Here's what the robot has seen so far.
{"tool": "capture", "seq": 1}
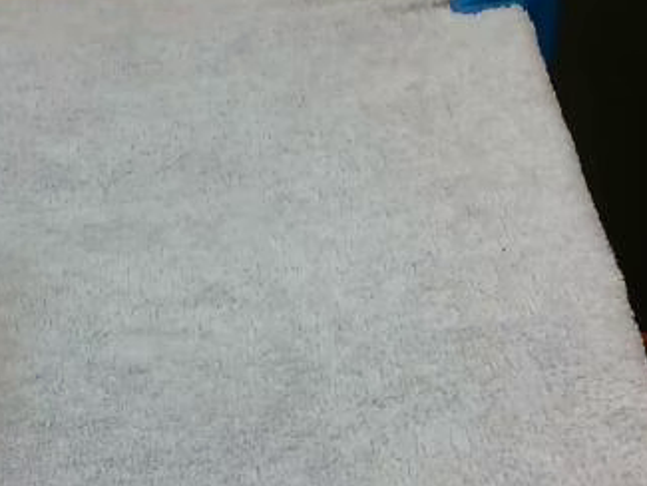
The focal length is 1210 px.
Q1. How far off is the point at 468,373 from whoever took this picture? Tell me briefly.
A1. 471 millimeters, roughly.

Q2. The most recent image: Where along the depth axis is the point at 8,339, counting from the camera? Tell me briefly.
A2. About 471 millimeters.

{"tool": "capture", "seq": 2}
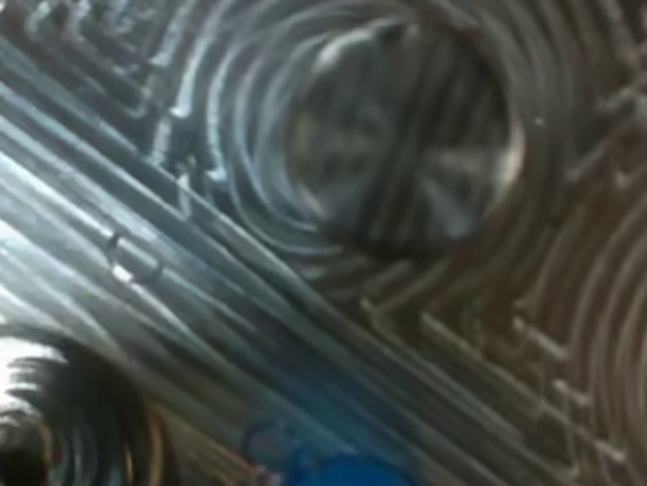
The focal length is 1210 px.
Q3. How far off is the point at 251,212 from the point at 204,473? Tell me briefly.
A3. Looks like 31 millimeters.

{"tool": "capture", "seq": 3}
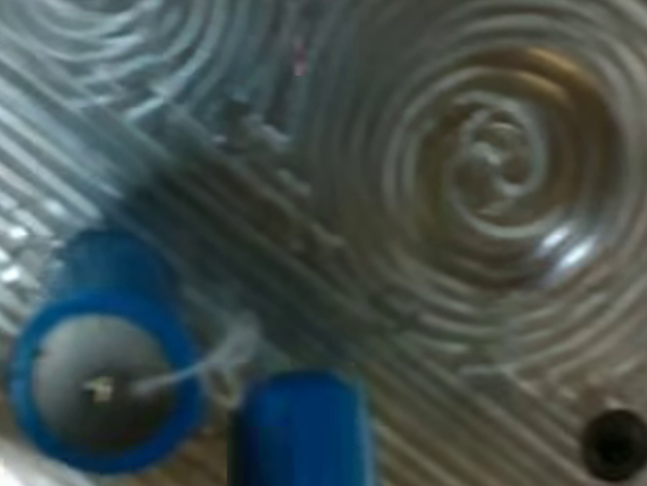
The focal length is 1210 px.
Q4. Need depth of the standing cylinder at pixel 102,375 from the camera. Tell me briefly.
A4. Close to 114 millimeters.

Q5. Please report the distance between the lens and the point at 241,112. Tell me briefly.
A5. Roughly 160 millimeters.

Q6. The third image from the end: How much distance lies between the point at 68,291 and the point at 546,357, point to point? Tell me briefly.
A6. Best guess: 194 millimeters.

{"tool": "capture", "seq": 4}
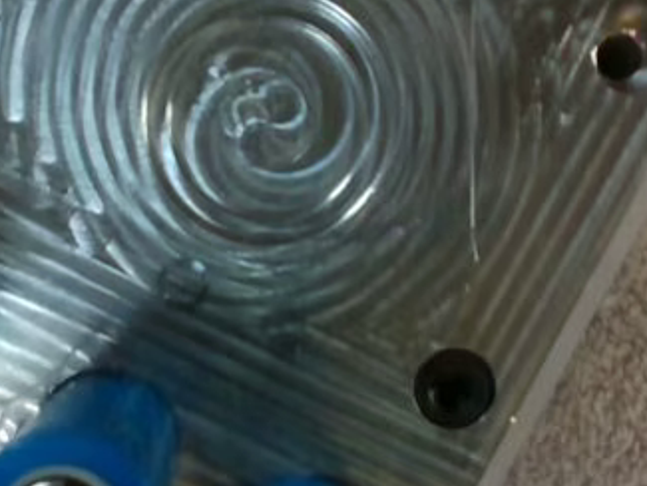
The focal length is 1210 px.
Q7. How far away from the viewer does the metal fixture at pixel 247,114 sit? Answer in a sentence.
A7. The metal fixture at pixel 247,114 sits about 158 millimeters away.

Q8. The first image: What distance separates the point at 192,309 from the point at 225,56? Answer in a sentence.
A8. It's about 185 millimeters.

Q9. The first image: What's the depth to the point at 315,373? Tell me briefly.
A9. Roughly 469 millimeters from the viewpoint.

